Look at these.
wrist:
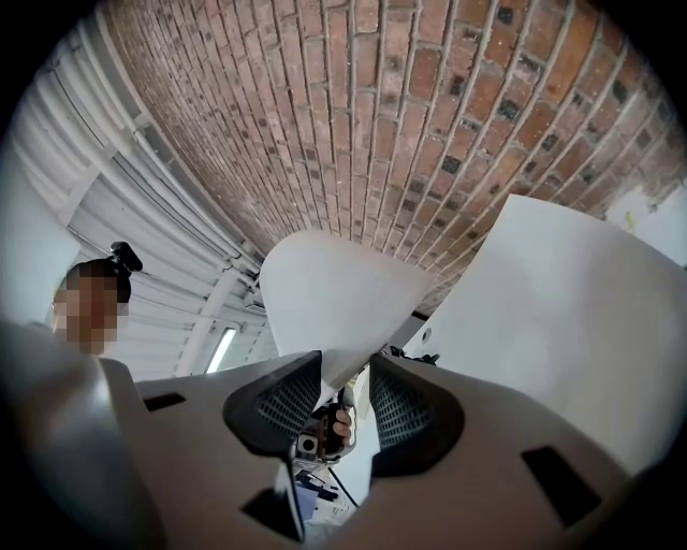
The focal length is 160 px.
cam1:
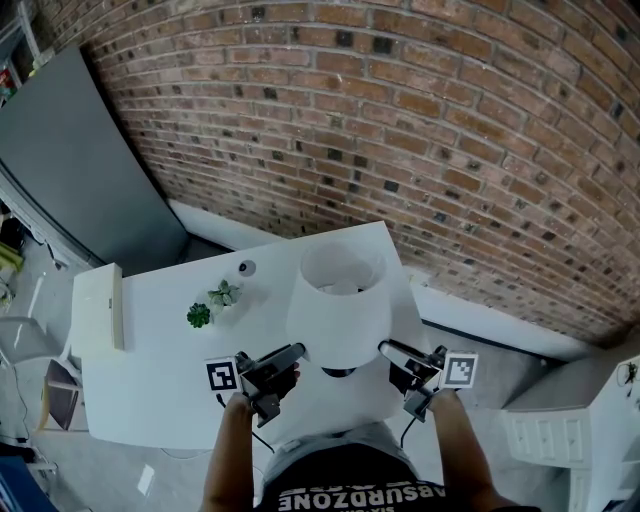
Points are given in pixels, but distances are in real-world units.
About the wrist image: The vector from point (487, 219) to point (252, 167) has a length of 95.9 cm.
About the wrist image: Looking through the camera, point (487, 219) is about 37.2 cm away.
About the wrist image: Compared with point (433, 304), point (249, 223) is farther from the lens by 24.9 cm.
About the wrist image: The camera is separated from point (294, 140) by 43.2 cm.
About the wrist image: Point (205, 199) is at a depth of 117.0 cm.
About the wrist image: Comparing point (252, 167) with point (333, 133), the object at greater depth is point (252, 167).
